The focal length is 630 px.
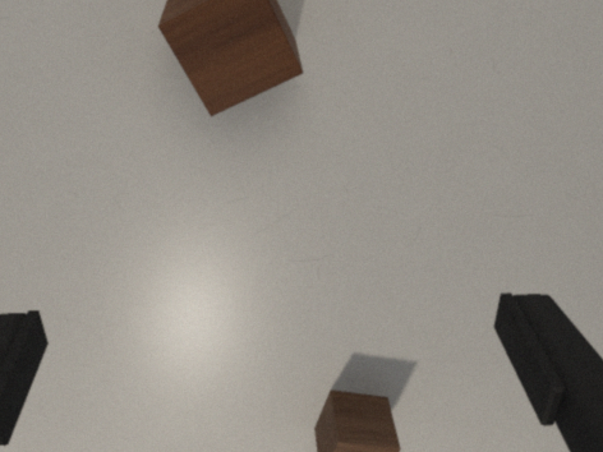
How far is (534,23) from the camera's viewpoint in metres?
0.263

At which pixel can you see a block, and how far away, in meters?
(230, 36), 0.216 meters

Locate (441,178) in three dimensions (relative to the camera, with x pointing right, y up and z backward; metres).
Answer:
(0.066, 0.023, -0.302)

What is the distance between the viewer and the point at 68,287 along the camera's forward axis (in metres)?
0.322

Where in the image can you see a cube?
(355,438)

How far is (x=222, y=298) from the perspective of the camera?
334mm

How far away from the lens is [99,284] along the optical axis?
322 mm

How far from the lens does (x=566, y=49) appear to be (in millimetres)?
270

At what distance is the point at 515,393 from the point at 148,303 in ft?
0.760

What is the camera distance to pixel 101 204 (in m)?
0.295

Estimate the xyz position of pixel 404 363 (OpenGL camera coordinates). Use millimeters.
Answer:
(60, -81, -374)

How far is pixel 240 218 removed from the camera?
1.004 ft

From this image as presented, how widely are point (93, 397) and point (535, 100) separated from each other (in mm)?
291

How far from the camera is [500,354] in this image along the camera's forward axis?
1.233 ft
